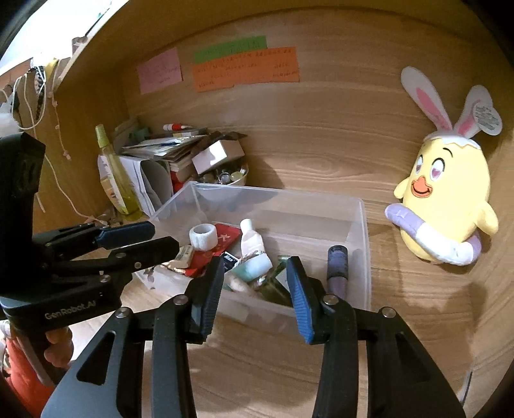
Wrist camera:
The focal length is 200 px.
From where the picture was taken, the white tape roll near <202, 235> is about 25.5 cm away.
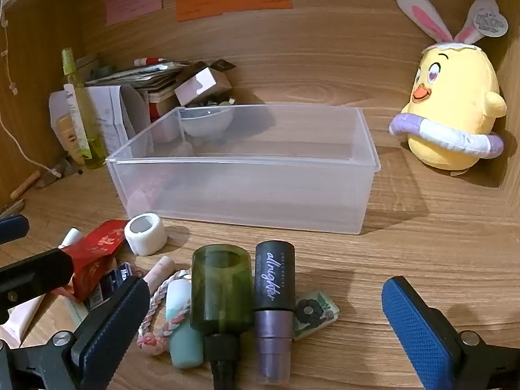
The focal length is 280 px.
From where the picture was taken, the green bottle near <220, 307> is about 15.4 cm away.
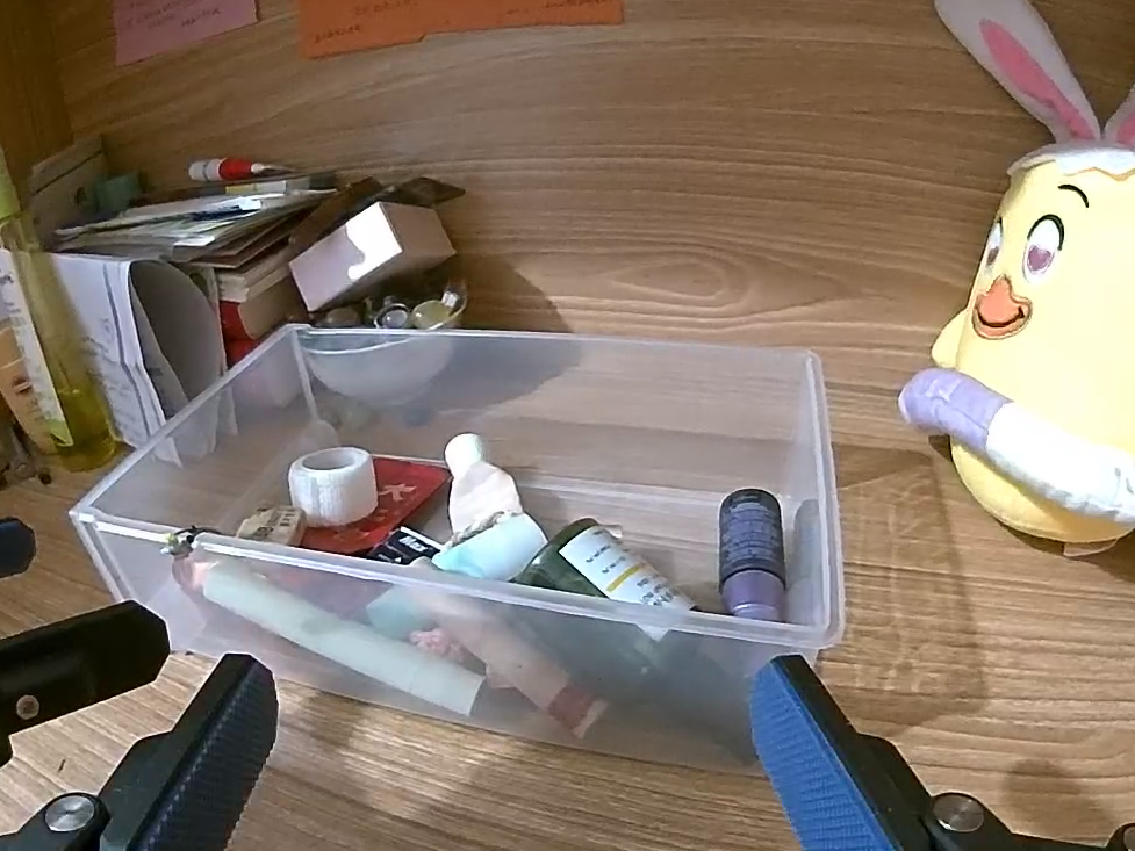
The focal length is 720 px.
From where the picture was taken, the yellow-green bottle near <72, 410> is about 39.9 cm away.
